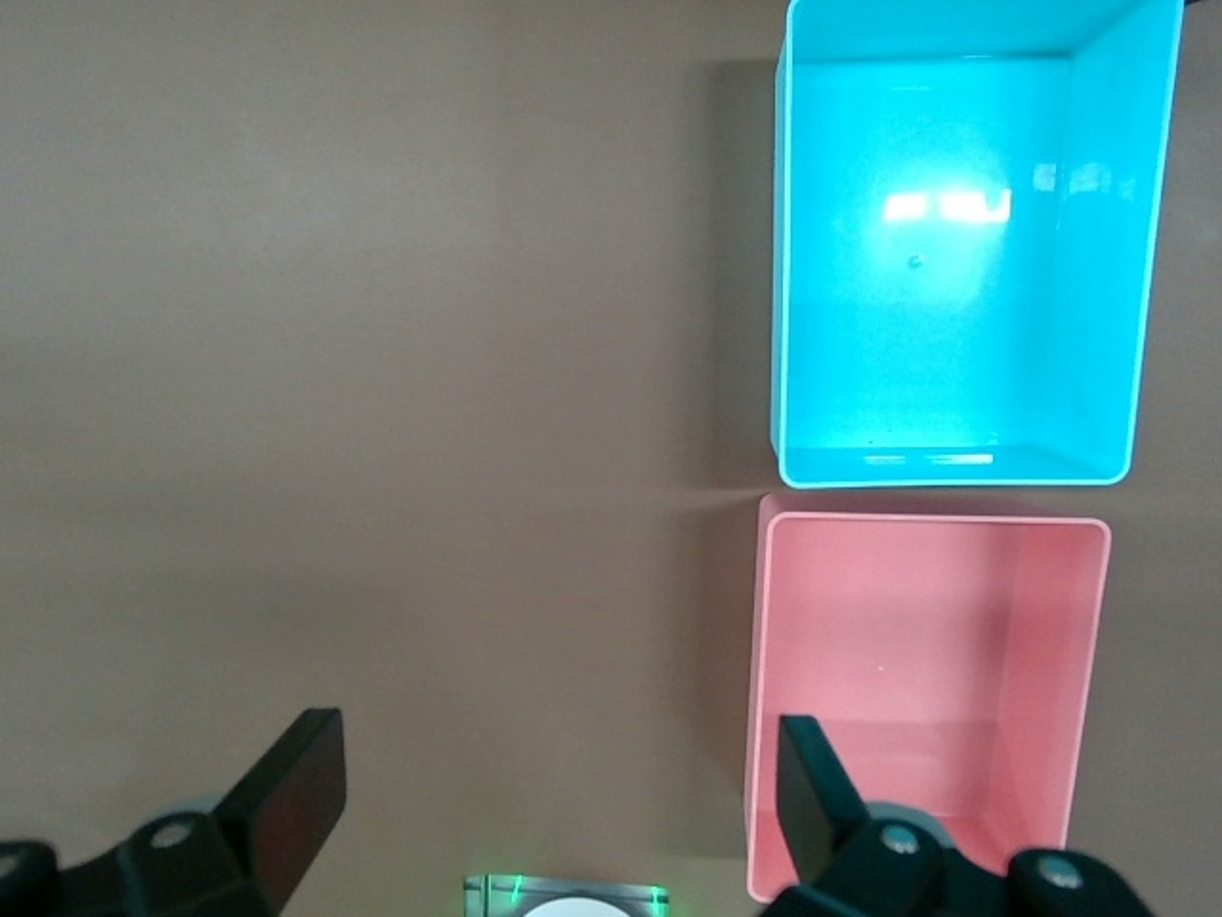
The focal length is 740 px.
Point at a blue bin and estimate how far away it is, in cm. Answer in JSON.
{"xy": [974, 144], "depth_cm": 55.9}
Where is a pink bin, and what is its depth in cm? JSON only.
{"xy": [930, 635], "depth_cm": 63.2}
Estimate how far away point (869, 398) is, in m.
0.601
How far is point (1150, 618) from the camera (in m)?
0.617
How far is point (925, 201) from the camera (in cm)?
56.9
